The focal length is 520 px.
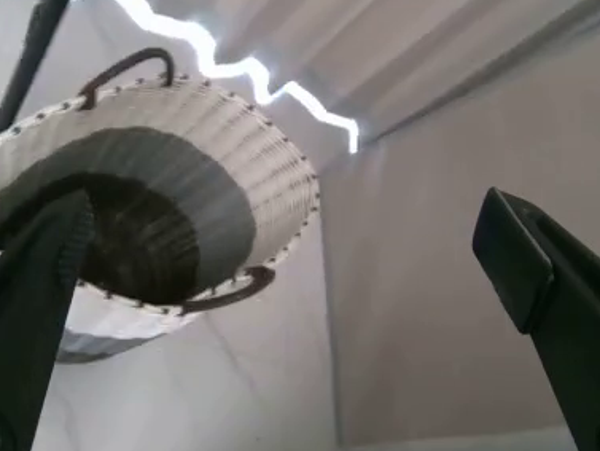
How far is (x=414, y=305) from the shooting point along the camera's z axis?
1.260 m

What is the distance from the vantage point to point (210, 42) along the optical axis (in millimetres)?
1454

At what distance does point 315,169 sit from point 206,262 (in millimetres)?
715

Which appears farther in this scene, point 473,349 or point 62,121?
point 473,349

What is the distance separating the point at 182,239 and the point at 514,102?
839mm

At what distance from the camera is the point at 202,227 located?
1.014m

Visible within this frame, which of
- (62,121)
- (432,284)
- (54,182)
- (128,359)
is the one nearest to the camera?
(62,121)

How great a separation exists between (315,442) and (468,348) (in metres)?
0.413

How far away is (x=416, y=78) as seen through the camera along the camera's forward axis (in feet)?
5.132

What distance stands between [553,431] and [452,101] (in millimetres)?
893

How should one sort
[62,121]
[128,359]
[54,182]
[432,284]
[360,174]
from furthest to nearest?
[360,174]
[432,284]
[128,359]
[54,182]
[62,121]

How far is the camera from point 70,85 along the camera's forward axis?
1132 millimetres

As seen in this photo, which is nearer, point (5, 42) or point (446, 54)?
point (5, 42)

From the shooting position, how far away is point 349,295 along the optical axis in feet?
4.593

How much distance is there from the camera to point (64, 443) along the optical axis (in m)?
0.872

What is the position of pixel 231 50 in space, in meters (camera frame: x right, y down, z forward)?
(-0.197, -0.500, 1.453)

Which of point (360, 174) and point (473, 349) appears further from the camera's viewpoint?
point (360, 174)

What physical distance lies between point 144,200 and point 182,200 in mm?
78

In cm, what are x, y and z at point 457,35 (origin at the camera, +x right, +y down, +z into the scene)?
(41.8, -50.9, 142.4)

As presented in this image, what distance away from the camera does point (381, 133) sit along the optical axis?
168.1 centimetres

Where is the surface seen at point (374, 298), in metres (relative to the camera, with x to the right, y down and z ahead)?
(0.185, 0.184, 1.345)

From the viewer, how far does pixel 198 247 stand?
1.019 metres

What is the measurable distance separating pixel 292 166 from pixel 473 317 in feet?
1.813
